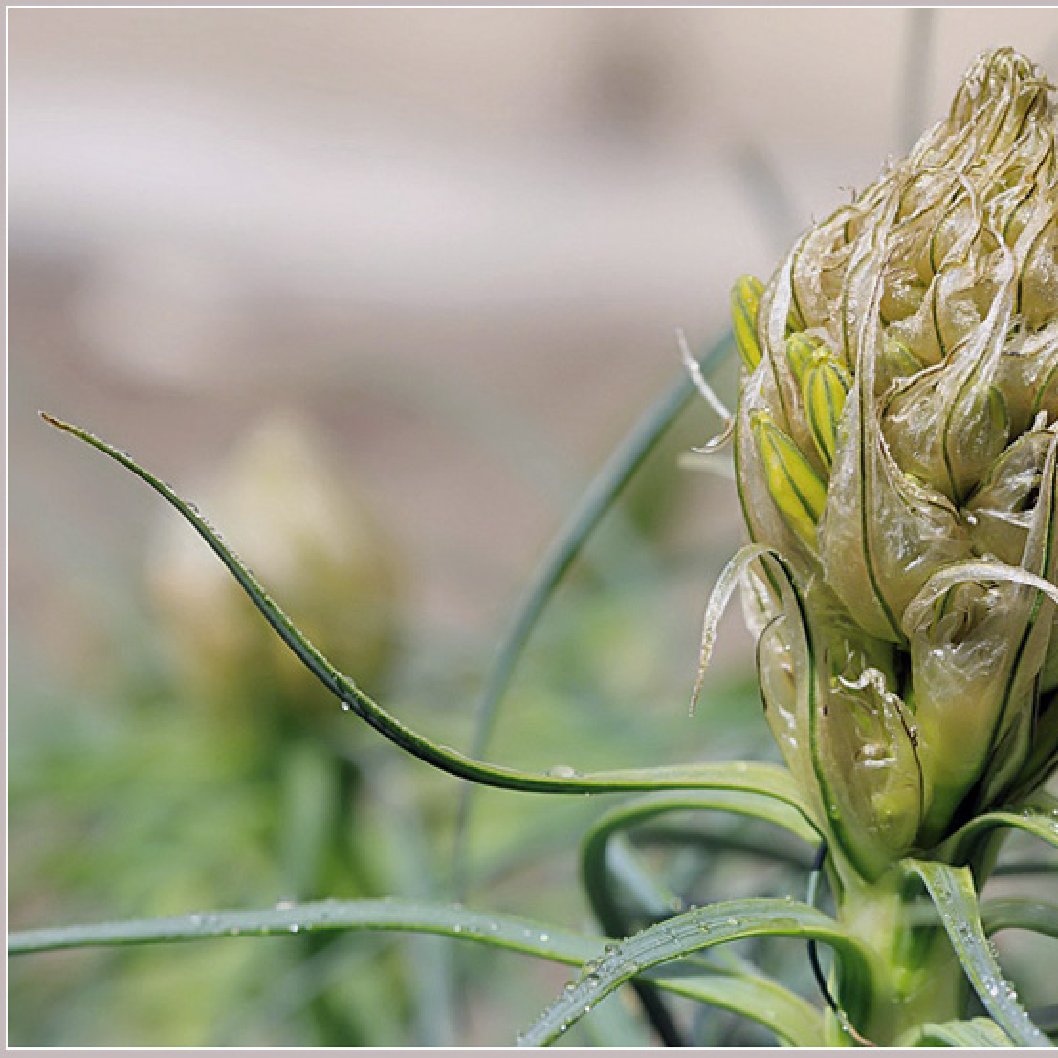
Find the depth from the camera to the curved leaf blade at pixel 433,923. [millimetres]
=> Roughly 217 mm
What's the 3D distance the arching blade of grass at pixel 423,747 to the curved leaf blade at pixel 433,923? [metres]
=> Roughly 0.028 m
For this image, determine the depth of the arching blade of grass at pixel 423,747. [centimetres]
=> Roughly 19.8 cm
